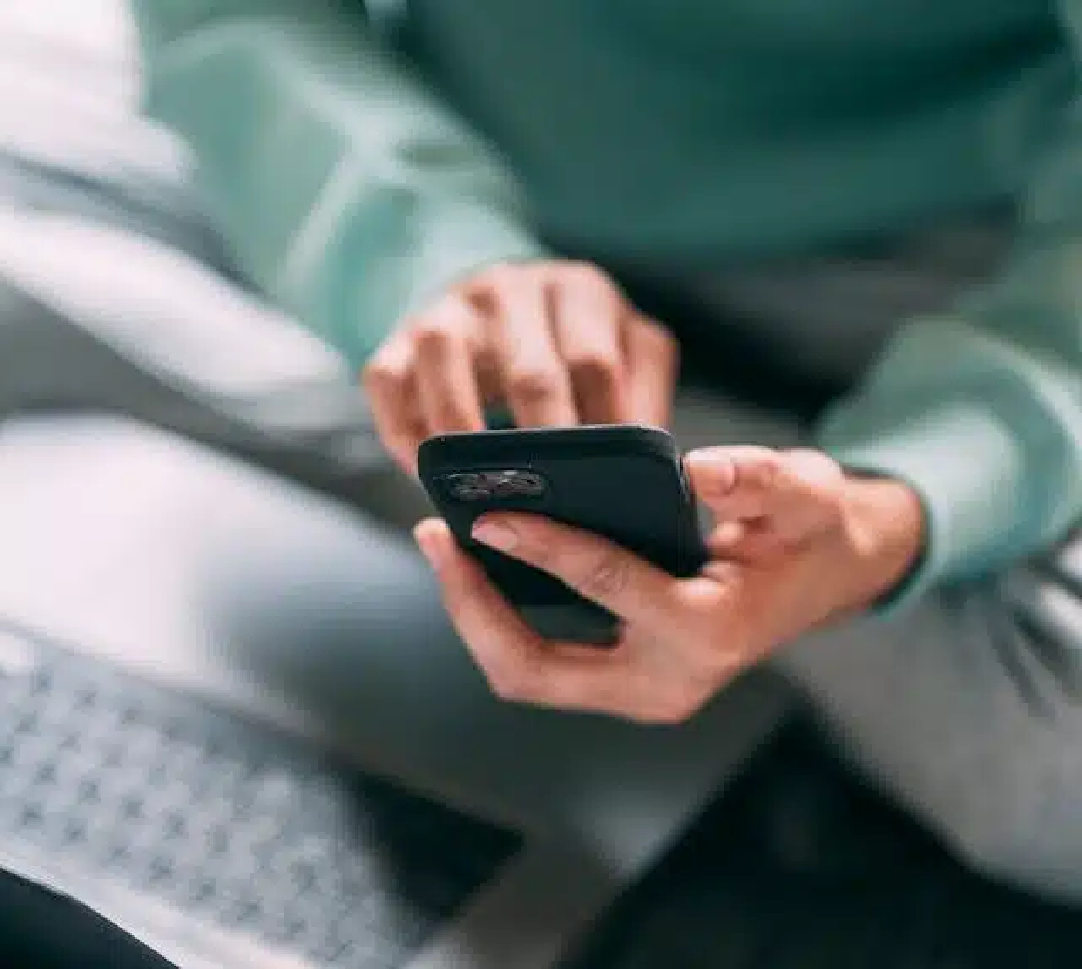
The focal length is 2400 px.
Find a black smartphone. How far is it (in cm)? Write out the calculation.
Position in the image: (567, 492)
Opposite edges: (421, 479), (699, 533)
Apparent size = √((699 - 421)² + (533 - 479)²) = 283 px
Actual size ≈ 7.9 cm
Depth = focal length · actual size / apparent size = 2400 · 7.9 / 283 = 67.0 cm
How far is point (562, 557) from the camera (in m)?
0.685
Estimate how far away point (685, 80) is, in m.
0.864
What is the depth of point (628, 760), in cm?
77.3
